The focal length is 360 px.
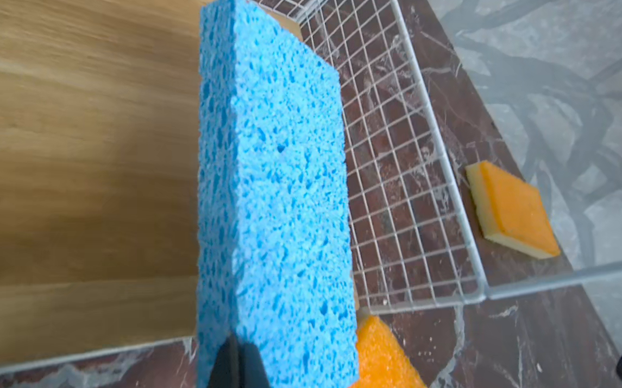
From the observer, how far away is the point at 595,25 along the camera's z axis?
19.86 inches

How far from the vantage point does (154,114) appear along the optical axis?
161 mm

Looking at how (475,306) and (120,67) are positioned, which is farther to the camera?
(475,306)

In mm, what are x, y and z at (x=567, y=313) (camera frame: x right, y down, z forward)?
(264, 115, 465)

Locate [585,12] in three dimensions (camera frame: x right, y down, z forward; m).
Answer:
(0.328, -0.213, 0.506)

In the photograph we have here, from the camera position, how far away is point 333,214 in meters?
0.144

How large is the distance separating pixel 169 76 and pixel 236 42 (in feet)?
0.291

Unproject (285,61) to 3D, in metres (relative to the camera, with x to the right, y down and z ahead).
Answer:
(-0.010, -0.043, 0.125)

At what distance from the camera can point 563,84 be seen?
0.540 meters

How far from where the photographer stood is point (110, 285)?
0.129 m

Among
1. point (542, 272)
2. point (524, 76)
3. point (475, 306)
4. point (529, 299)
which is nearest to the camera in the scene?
point (475, 306)

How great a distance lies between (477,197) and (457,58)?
0.683 feet

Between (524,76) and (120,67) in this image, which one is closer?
(120,67)

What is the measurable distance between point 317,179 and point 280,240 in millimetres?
33

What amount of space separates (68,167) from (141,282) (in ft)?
0.169

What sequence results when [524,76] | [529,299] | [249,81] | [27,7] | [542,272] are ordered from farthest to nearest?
[524,76]
[542,272]
[529,299]
[27,7]
[249,81]

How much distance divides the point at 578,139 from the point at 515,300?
27.5cm

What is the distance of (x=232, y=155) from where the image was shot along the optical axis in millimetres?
98

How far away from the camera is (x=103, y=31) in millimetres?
154

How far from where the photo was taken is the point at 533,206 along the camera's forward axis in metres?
0.442

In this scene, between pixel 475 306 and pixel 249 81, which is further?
pixel 475 306

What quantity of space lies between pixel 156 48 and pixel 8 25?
0.215 feet

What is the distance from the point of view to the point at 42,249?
0.116 metres
